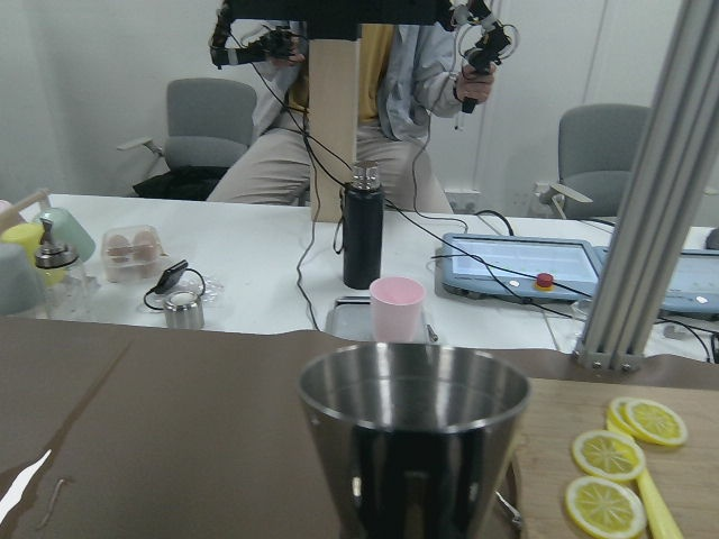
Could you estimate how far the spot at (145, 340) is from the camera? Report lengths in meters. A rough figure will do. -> Around 0.62 meters
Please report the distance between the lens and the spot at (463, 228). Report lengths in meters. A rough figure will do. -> Around 1.20 meters
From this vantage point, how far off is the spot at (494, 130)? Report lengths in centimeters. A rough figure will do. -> Around 241 centimeters
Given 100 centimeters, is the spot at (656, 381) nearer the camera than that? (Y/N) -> Y
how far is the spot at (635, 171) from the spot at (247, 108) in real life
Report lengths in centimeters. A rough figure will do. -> Around 198 centimeters
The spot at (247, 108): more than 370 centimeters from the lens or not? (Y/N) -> N
